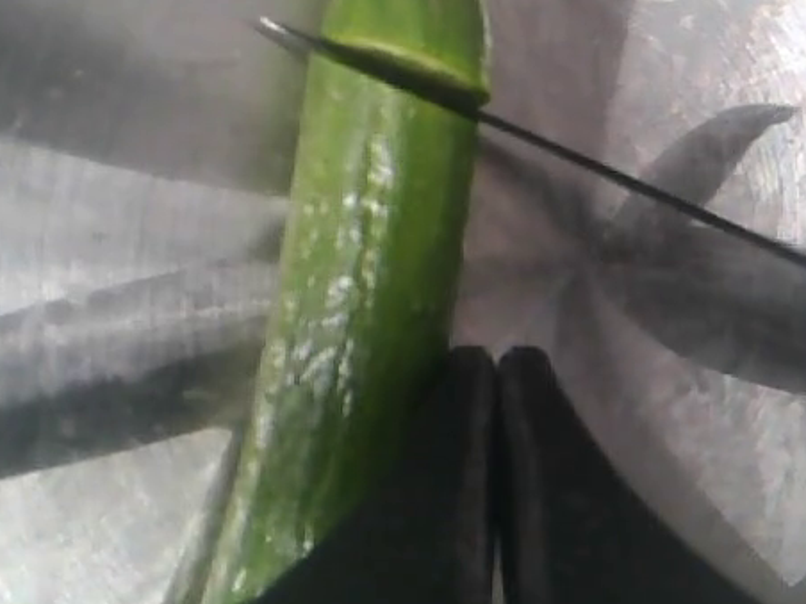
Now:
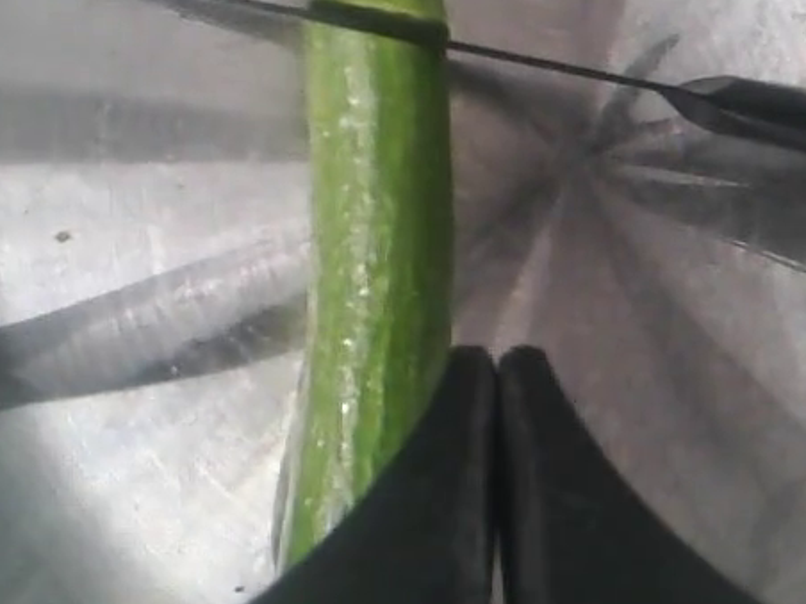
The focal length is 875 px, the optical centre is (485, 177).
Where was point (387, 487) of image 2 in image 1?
on the gripper
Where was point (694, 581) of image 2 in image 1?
on the gripper
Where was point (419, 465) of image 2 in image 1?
on the gripper
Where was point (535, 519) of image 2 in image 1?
on the gripper
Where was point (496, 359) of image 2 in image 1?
on the gripper
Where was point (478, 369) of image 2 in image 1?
on the gripper
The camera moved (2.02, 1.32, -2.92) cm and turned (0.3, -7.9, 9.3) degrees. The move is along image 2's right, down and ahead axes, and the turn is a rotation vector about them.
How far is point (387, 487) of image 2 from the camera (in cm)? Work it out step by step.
In image 1: it moves with the camera, so can't triangulate
Depth ≈ 8.2 cm
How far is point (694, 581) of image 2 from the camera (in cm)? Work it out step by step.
In image 1: it moves with the camera, so can't triangulate
Depth ≈ 6.7 cm
